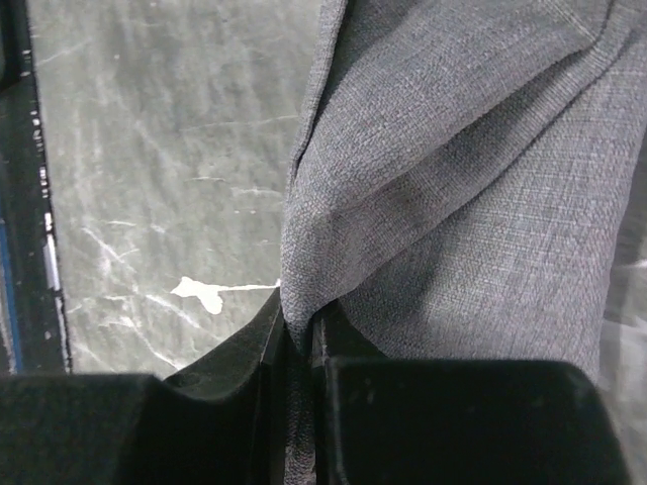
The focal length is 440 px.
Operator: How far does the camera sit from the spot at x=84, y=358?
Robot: 26.6 centimeters
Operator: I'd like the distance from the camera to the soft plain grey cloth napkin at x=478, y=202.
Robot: 13.2 centimeters
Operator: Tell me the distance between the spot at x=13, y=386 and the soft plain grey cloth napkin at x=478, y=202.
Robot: 12.3 centimeters
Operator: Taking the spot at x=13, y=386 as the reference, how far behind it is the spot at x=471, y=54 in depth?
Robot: 7.8 centimeters
